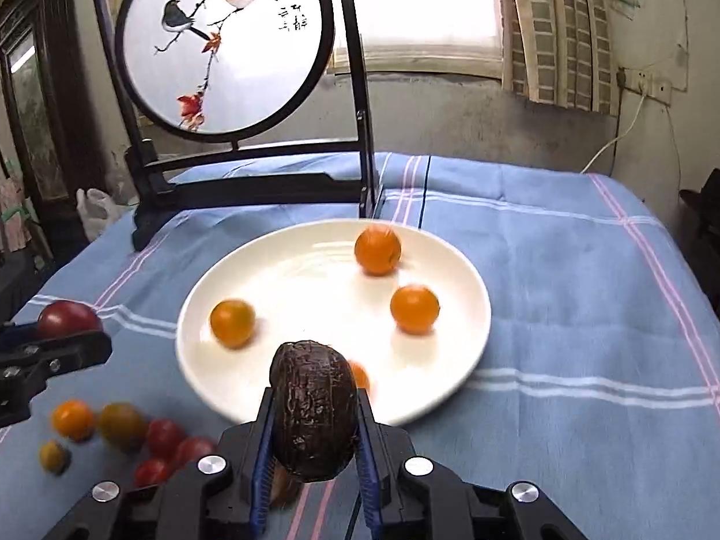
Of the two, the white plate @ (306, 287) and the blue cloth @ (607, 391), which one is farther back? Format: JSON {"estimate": "white plate"}
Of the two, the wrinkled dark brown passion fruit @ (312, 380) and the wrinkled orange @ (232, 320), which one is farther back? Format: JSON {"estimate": "wrinkled orange"}
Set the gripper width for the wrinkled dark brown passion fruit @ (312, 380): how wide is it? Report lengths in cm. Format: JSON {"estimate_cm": 2.4}
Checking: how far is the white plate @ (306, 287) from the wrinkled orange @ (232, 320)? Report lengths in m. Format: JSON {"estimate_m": 0.093}
